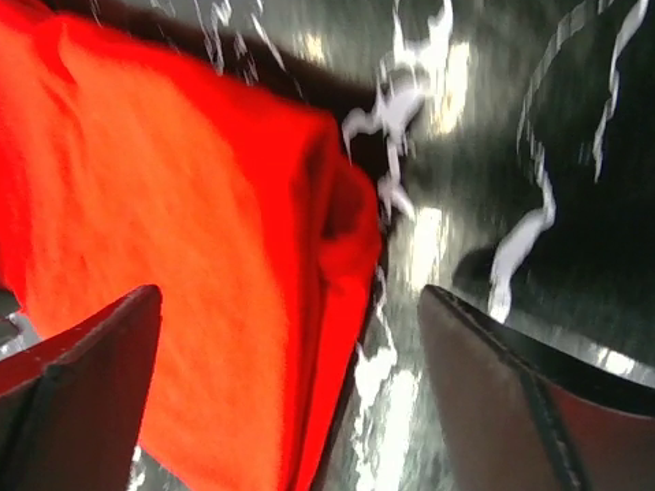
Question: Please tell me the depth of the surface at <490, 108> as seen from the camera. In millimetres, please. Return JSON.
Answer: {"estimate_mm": 132}

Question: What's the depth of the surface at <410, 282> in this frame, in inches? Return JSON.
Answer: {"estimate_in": 6.6}

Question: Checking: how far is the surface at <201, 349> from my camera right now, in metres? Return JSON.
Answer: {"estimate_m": 0.216}

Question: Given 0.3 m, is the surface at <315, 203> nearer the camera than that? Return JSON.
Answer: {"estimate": true}

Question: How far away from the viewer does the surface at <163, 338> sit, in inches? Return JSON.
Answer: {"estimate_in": 9.1}

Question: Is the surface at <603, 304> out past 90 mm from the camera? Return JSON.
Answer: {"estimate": true}

